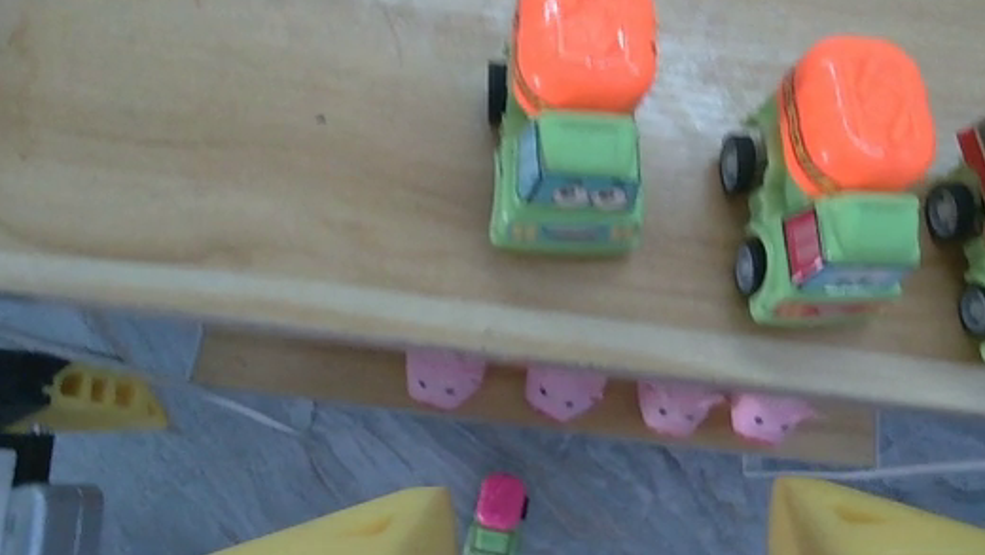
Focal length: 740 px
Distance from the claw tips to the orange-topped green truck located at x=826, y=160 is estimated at 2.9 inches.
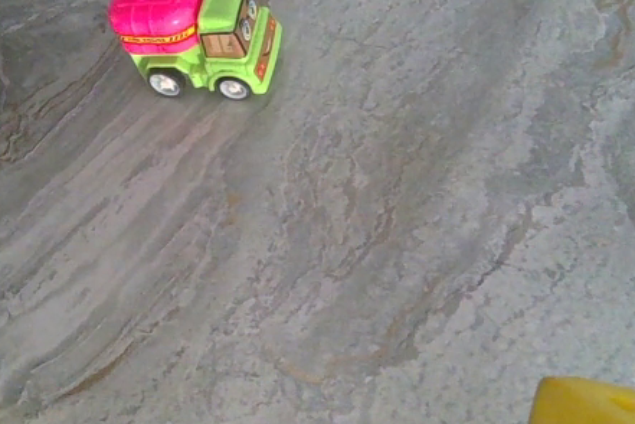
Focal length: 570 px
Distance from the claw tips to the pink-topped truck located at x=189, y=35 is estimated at 4.6 inches.
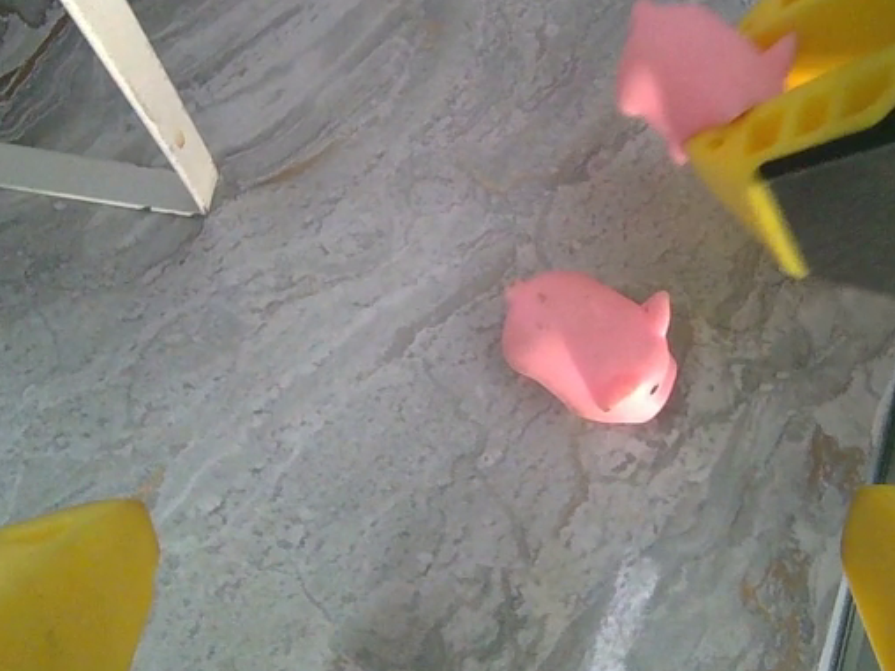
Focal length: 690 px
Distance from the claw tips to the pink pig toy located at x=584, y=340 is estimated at 3.0 inches.
